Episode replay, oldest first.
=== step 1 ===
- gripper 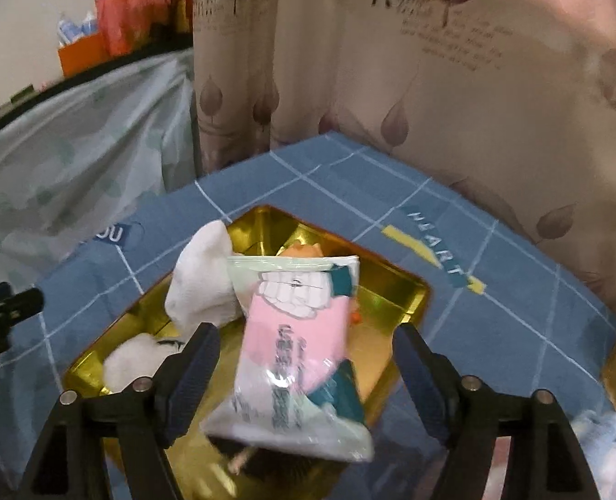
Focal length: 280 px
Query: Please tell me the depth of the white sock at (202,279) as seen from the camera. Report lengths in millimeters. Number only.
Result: 184
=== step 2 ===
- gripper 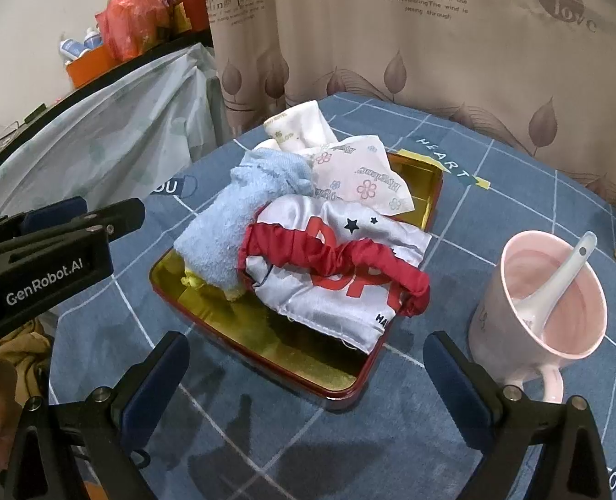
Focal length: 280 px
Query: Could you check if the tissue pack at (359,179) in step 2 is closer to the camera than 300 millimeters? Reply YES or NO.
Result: YES
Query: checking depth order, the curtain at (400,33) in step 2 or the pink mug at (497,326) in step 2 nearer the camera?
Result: pink mug
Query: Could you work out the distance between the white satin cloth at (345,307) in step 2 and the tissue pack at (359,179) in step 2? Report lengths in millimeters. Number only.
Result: 98
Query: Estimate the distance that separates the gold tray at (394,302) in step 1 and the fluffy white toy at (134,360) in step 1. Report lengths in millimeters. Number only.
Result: 214
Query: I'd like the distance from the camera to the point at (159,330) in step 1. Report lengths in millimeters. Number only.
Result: 204
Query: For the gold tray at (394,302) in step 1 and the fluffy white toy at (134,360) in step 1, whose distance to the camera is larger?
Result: gold tray
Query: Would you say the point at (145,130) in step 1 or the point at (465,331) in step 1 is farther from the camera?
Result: point at (145,130) in step 1
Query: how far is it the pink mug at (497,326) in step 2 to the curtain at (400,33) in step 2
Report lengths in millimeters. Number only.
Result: 493
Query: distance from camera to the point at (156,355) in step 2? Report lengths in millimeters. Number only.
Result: 80
